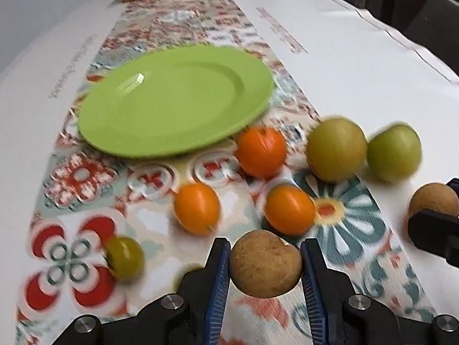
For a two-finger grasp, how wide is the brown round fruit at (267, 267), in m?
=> 0.028
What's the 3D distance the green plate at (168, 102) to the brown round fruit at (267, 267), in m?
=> 0.255
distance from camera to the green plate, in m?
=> 0.307
